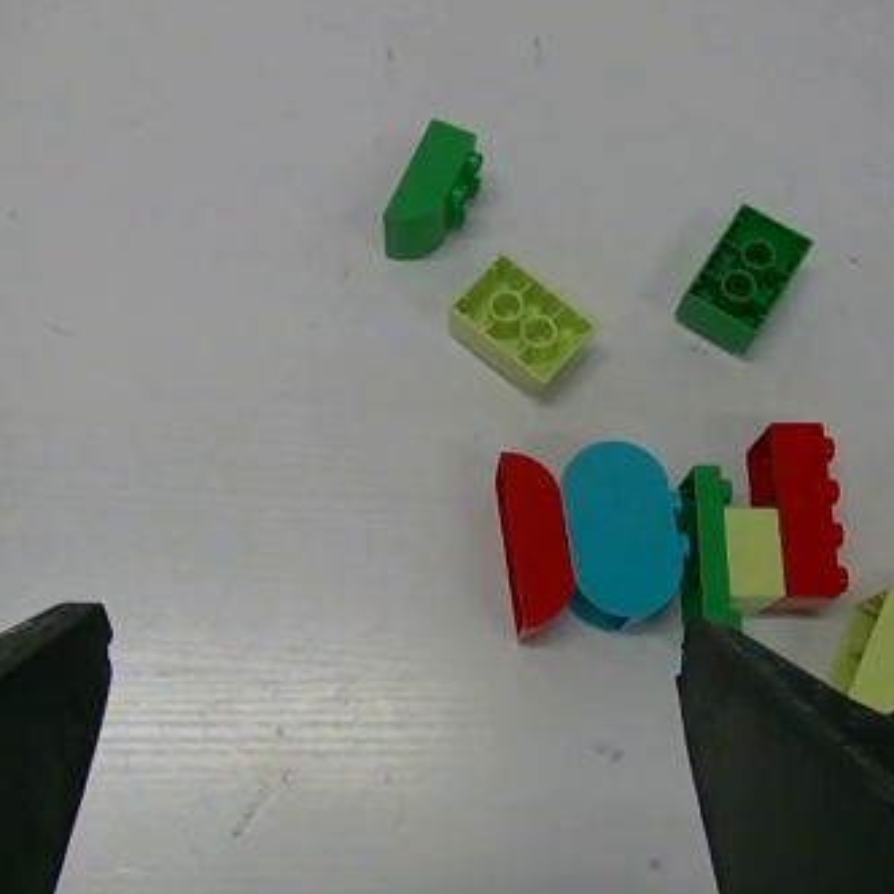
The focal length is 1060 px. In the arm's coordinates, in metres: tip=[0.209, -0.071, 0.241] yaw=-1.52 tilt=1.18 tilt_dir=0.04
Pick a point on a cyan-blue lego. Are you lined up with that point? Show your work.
Cyan-blue lego: at (620, 502)
Where the gripper would land, going straight down: (401, 759)
Error right in the image ≈ 0.075 m
Error up in the image ≈ 0.085 m
Image right, in the arm's axes = (cos(yaw), sin(yaw)) = (cos(-1.52), sin(-1.52)) = (0.051, -0.999)
Image up, in the arm's axes = (-sin(yaw), cos(yaw)) = (0.999, 0.051)
Move = error right × image right + error up × image up = 0.075 × (0.051, -0.999) + 0.085 × (0.999, 0.051) = (0.089, -0.071) m
New position = tip + move = (0.209, -0.071) + (0.089, -0.071) = (0.298, -0.142) m
Distance to move = √(0.089² + (-0.071)²) = 0.114 m
Lined up (within 0.02 m)? 0.114 ≥ 0.02, so no
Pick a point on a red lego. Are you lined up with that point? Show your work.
Red lego: at (529, 496)
Where the gripper would land, going straight down: (401, 759)
Error right in the image ≈ 0.043 m
Error up in the image ≈ 0.087 m
Image right, in the arm's axes = (cos(yaw), sin(yaw)) = (cos(-1.52), sin(-1.52)) = (0.051, -0.999)
Image up, in the arm's axes = (-sin(yaw), cos(yaw)) = (0.999, 0.051)
Move = error right × image right + error up × image up = 0.043 × (0.051, -0.999) + 0.087 × (0.999, 0.051) = (0.089, -0.039) m
New position = tip + move = (0.209, -0.071) + (0.089, -0.039) = (0.298, -0.110) m
Distance to move = √(0.089² + (-0.039)²) = 0.097 m
Lined up (within 0.02 m)? 0.097 ≥ 0.02, so no
